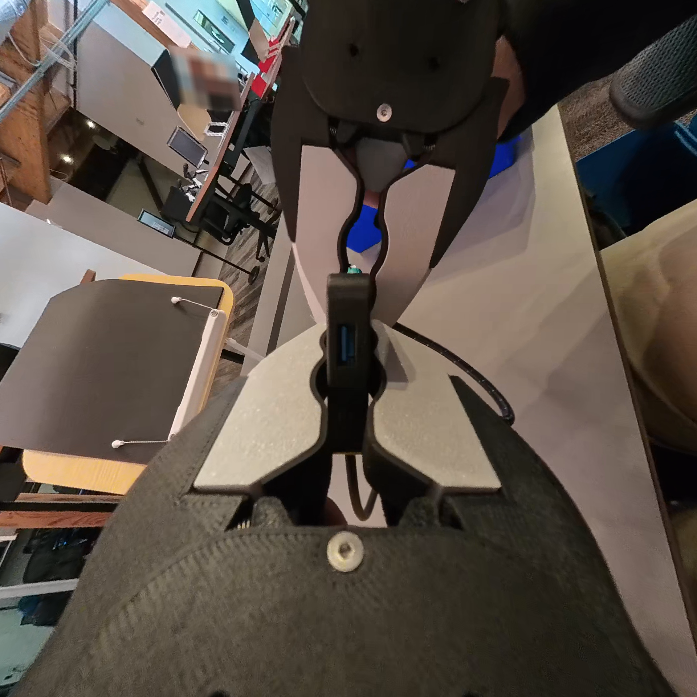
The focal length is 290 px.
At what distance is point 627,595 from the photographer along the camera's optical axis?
0.576 feet

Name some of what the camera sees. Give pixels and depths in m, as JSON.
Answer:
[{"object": "black board", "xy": [113, 358], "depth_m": 0.458}, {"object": "black switch", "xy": [347, 301], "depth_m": 0.085}]

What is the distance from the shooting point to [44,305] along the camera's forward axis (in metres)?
3.515

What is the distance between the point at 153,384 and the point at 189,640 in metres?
0.478

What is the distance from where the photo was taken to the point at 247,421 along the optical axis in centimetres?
7.8

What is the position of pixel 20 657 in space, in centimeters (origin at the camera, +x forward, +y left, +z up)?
(396.3, 444.0, -418.5)

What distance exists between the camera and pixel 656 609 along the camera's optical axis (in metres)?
0.166

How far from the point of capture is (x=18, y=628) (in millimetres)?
4012

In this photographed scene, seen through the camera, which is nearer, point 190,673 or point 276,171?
point 190,673

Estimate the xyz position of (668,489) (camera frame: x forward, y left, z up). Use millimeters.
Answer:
(264, -288, -127)

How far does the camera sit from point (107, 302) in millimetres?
501

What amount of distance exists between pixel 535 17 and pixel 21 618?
7252 millimetres

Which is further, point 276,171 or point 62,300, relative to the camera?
point 62,300

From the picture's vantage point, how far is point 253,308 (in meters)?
3.153

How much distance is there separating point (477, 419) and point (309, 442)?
45mm

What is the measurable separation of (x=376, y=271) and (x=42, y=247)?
5.323 m

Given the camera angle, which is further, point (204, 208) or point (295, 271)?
point (204, 208)

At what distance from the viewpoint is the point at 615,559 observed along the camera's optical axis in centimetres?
18.4
